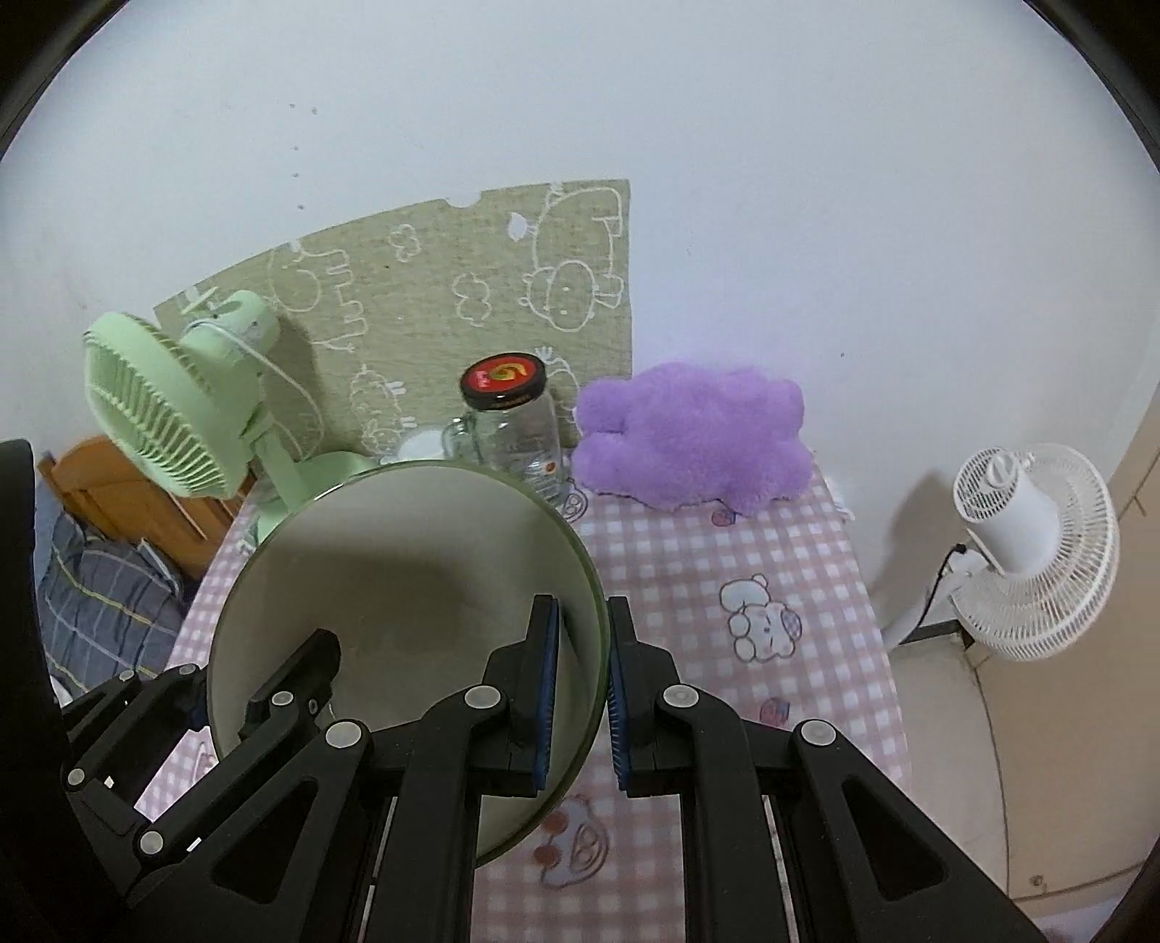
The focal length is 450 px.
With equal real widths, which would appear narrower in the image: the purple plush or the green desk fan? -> the purple plush
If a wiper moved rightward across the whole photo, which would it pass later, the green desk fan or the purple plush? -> the purple plush
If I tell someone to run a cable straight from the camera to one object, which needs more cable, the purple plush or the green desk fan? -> the purple plush
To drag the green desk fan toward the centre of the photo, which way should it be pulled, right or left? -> right
